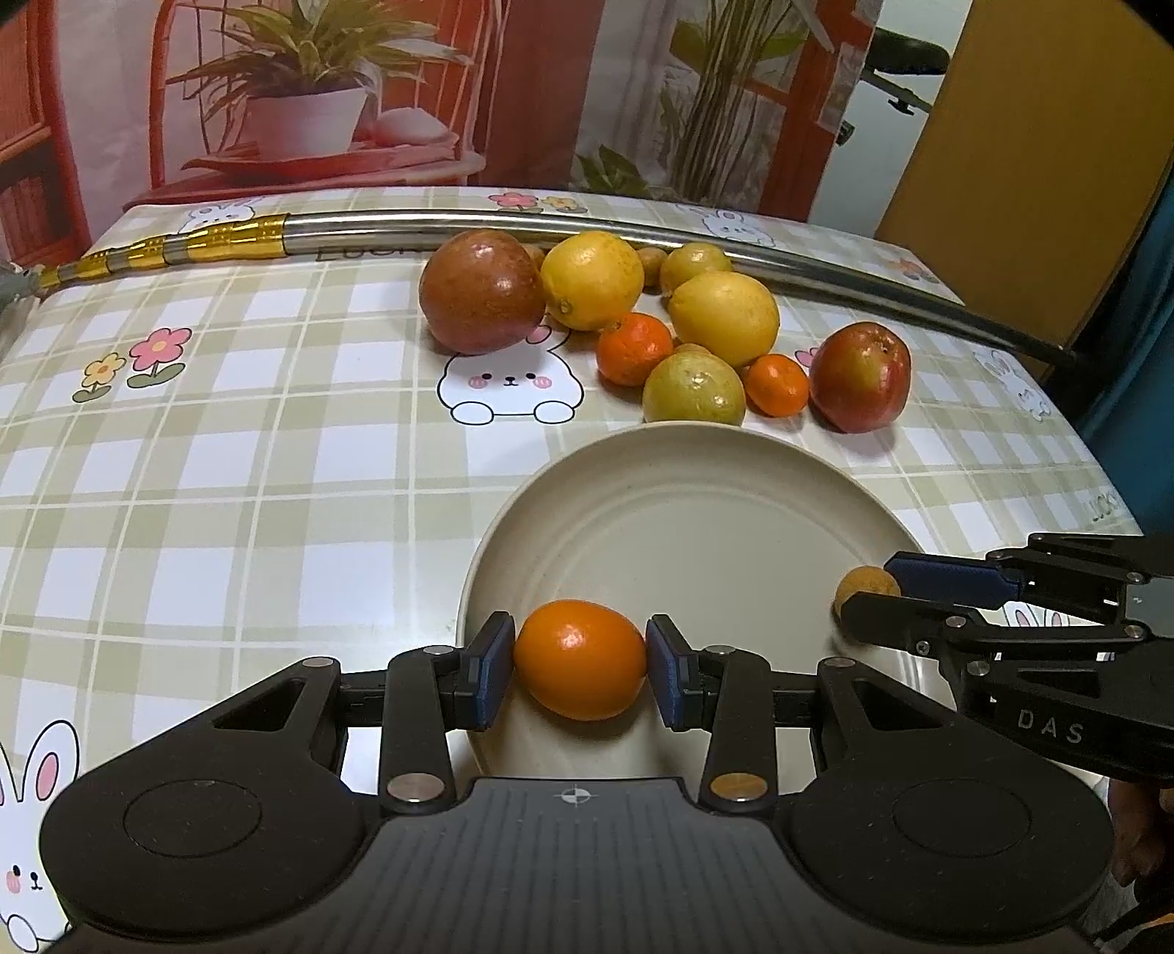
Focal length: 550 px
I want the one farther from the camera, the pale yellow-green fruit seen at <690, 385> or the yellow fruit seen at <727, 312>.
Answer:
yellow fruit
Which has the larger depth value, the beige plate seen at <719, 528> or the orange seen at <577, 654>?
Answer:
beige plate
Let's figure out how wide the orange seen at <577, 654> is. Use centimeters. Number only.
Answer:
3.6
